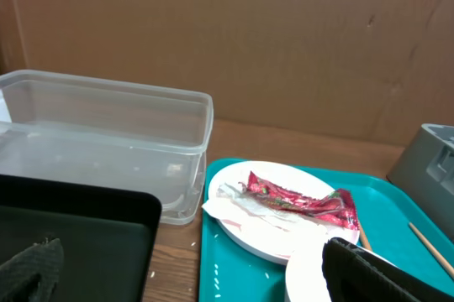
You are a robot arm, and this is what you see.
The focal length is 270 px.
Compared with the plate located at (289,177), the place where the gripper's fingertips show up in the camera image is lower.
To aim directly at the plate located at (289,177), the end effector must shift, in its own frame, down.
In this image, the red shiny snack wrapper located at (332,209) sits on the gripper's right.
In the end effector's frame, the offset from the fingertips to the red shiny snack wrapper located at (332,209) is 15.5cm to the right, 12.0cm down and 17.5cm forward.
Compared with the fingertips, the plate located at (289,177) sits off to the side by 14.4cm to the right.
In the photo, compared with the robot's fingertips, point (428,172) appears higher.
